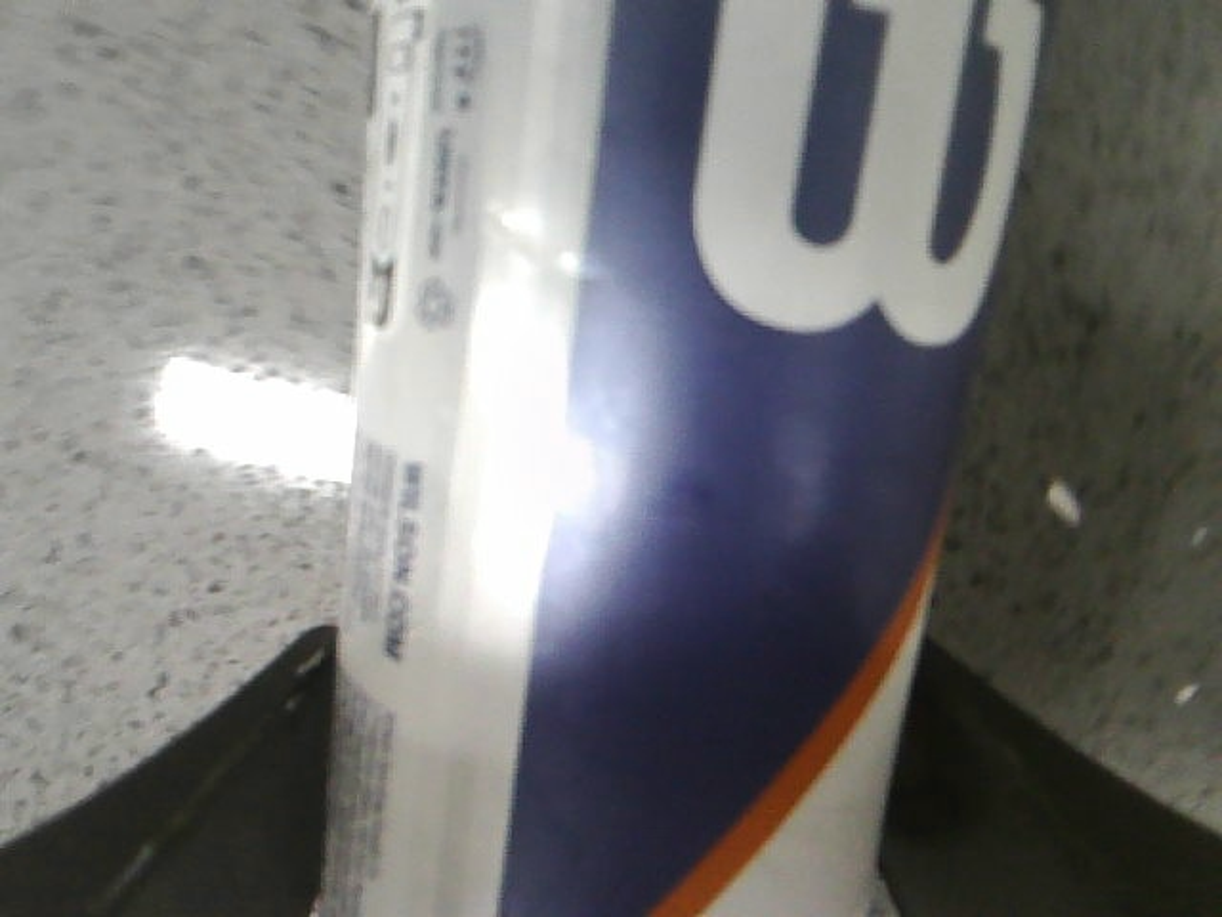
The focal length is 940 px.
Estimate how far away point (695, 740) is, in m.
0.08
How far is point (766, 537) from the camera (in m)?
0.08
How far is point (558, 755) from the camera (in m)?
0.08
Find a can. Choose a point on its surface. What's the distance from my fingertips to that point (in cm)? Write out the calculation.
Where the fingertips would meet: pixel (629, 694), depth: about 11.7 cm
Can: pixel (684, 237), depth: about 7.3 cm
Ahead = object depth - fingertip depth = 7.3 - 11.7 = -4.4 cm
Right of the fingertips: about 0.3 cm
Down from the fingertips: about -4.7 cm
Distance = sqrt(ahead^2 + right^2 + down^2) = sqrt((-4.4)^2 + 0.3^2 + (-4.7)^2) = 6.4 cm
